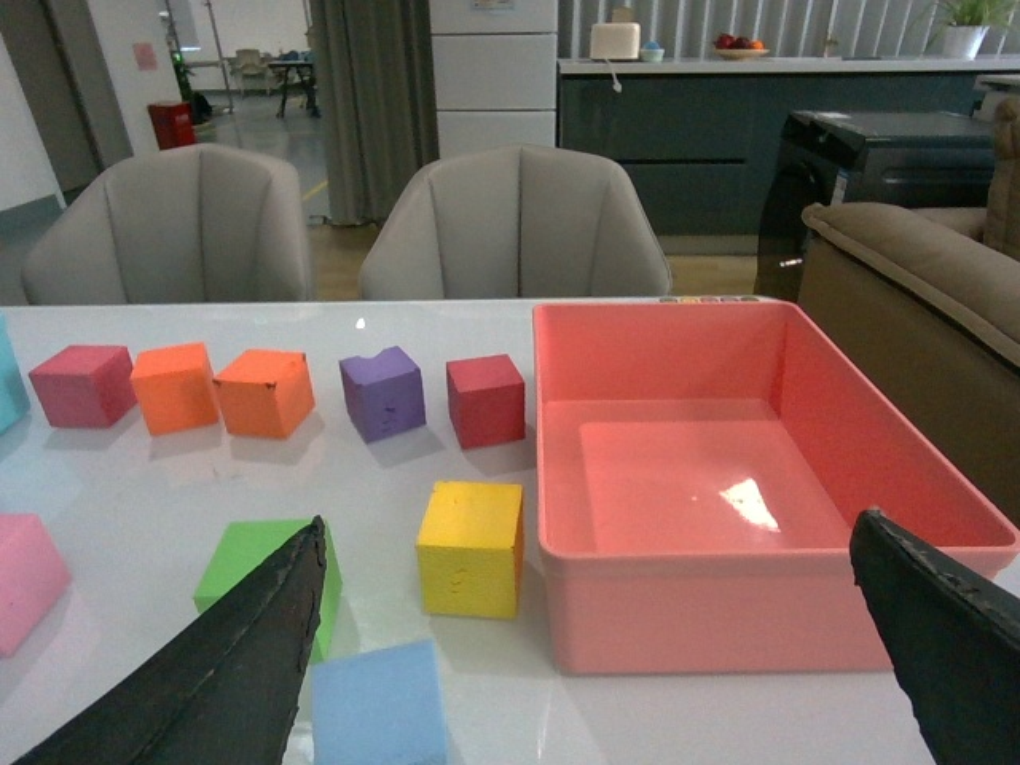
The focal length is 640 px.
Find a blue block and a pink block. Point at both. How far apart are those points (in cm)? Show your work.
Blue block: at (376, 700), depth ≈ 28.9 cm
Pink block: at (83, 386), depth ≈ 58.8 cm
Offset across the image ≈ 36.8 cm
Depth offset = 58.8 − 28.9 = 29.9 cm
Total distance = √(offset across the image² + depth offset²) = √(36.8² + 29.9²) = 47.4 cm
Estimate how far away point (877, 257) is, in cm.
142.3
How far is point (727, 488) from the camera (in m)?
0.52
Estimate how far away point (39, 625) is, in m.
0.41
